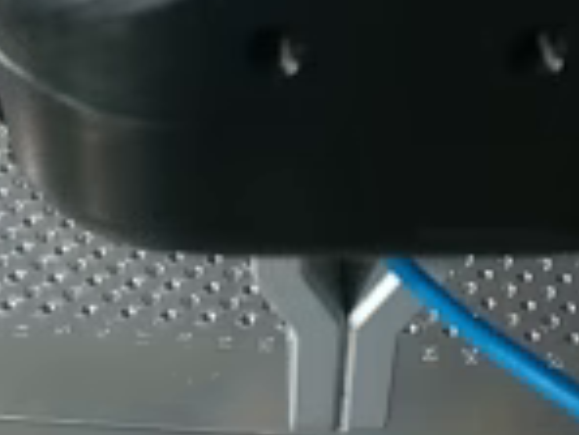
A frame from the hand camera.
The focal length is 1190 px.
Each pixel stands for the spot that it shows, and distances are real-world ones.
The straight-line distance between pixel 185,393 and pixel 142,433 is 0.03 meters.
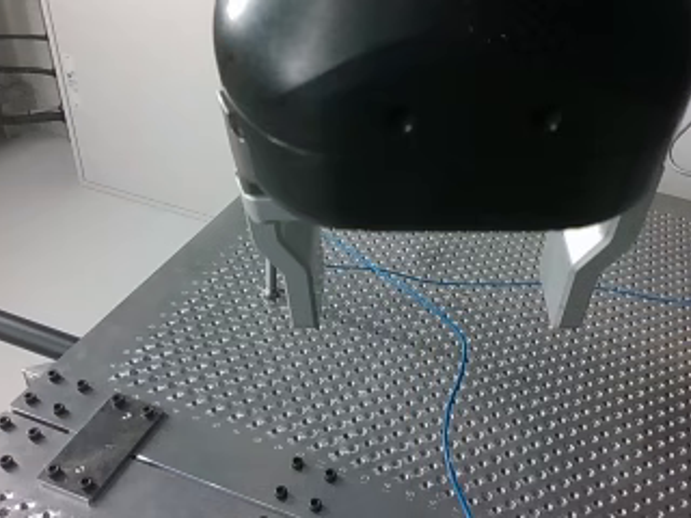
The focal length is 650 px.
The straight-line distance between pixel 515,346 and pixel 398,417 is 0.17 meters.
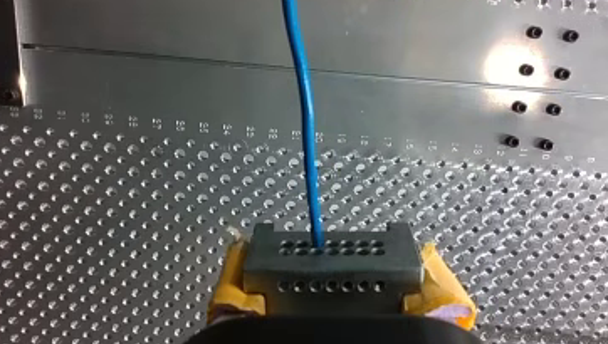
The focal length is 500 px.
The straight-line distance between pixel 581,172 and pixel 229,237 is 0.32 meters.
